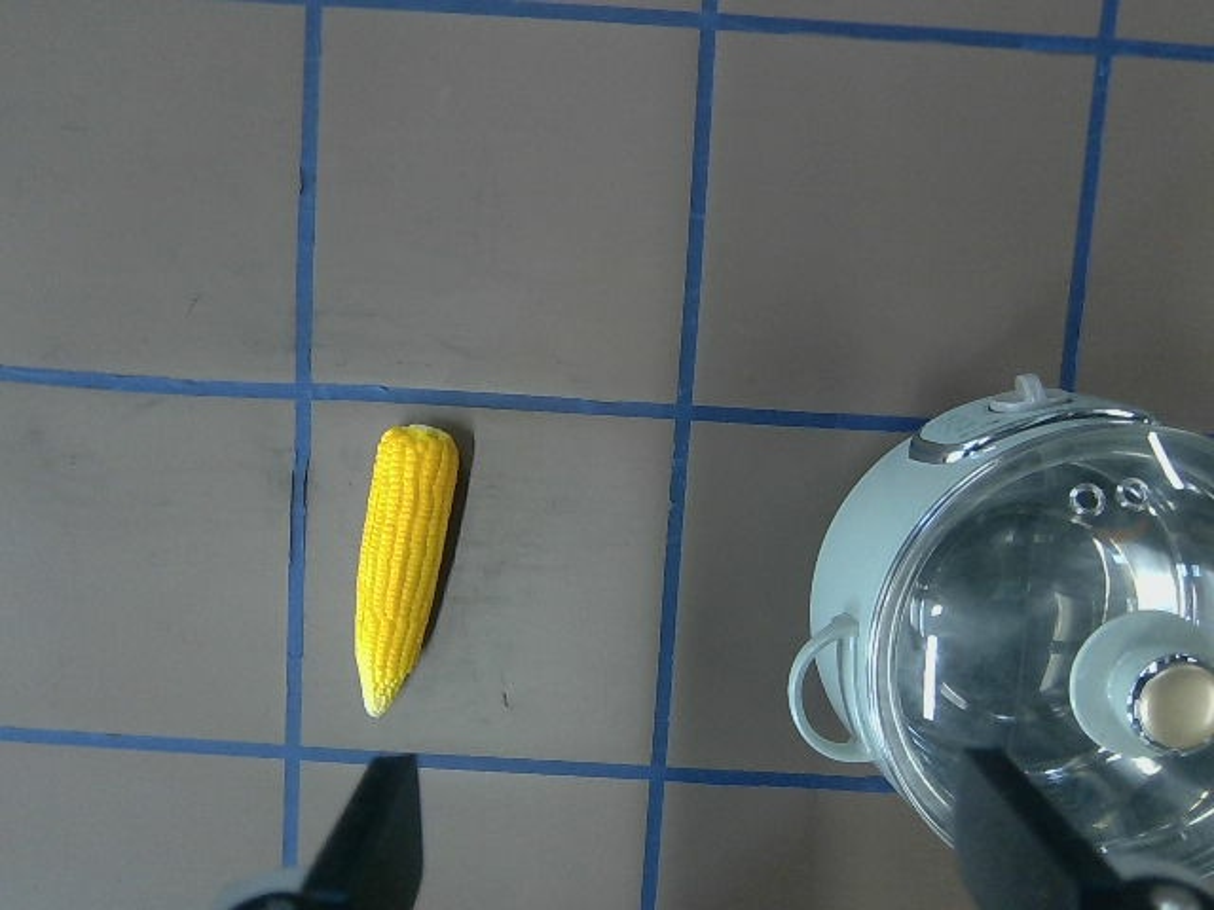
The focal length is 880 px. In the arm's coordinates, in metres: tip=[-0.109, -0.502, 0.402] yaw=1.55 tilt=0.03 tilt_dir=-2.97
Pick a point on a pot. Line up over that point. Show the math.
Pot: pixel (1013, 596)
Where the gripper would land: (635, 497)
Offset right in the image ≈ 0.203 m
Offset up in the image ≈ -0.044 m
Image right, in the arm's axes = (cos(yaw), sin(yaw)) = (cos(1.55), sin(1.55)) = (0.021, 1.000)
Image up, in the arm's axes = (-sin(yaw), cos(yaw)) = (-1.000, 0.021)
Move = offset right × image right + offset up × image up = 0.203 × (0.021, 1.000) + (-0.044) × (-1.000, 0.021) = (0.048, 0.202) m
Target = tip + move = (-0.109, -0.502) + (0.048, 0.202) = (-0.061, -0.300) m
Length of the move = √(0.048² + 0.202²) = 0.208 m
Lined up before the move (within 0.02 m)? 0.208 ≥ 0.02, so no
